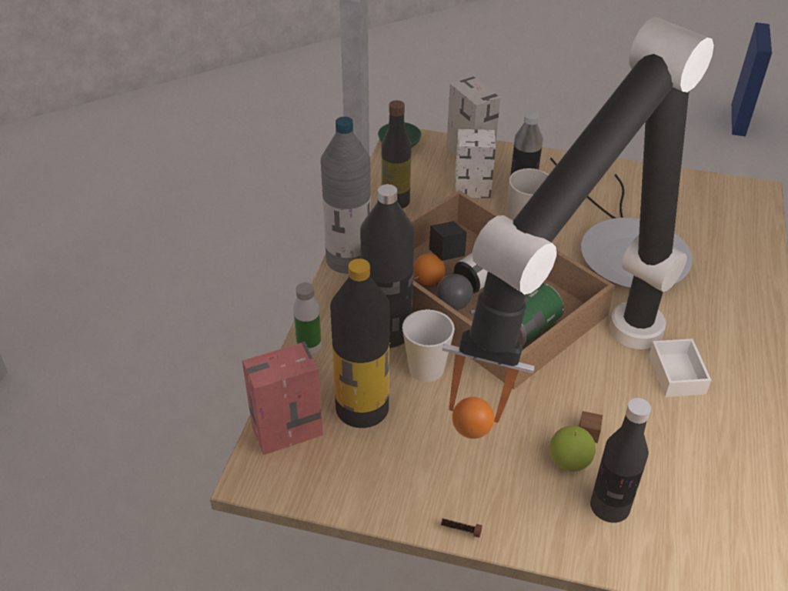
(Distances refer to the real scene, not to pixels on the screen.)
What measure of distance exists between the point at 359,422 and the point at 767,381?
698 millimetres

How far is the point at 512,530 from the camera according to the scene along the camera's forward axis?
1.364m

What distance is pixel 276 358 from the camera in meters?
1.391

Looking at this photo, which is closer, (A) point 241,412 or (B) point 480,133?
(B) point 480,133

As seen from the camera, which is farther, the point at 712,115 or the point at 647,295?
the point at 712,115

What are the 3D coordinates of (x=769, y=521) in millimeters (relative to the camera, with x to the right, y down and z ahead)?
(558, 335, 1379)

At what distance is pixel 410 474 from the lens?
56.49 inches

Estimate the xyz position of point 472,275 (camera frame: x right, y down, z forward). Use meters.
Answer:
(0.143, -0.037, 1.685)

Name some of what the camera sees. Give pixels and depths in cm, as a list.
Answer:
- bottle [345, 195]: 164.1 cm
- bolt [463, 527]: 135.1 cm

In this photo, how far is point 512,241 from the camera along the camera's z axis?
1139 millimetres

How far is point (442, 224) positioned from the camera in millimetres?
1725

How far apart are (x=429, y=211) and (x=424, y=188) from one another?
0.187 m

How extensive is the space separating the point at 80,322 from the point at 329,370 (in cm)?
154.1

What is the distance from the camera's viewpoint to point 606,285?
1.647 meters

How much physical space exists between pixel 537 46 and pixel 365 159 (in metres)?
2.763

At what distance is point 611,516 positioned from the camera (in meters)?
1.365

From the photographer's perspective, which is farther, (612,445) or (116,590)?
(116,590)

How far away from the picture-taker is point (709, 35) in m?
4.246
